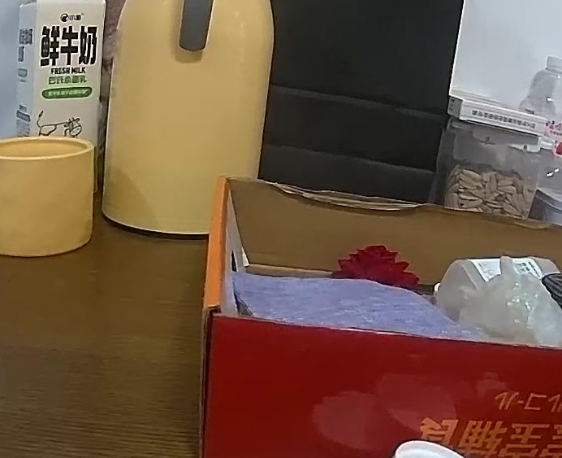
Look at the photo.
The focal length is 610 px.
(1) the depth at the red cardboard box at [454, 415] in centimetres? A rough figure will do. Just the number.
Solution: 23
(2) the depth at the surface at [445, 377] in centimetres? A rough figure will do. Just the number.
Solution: 22
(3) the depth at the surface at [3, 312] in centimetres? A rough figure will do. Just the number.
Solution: 34
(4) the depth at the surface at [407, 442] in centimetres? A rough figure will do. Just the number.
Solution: 22
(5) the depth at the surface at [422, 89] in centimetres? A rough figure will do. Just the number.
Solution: 62
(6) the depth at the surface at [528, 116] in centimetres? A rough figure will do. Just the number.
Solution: 59
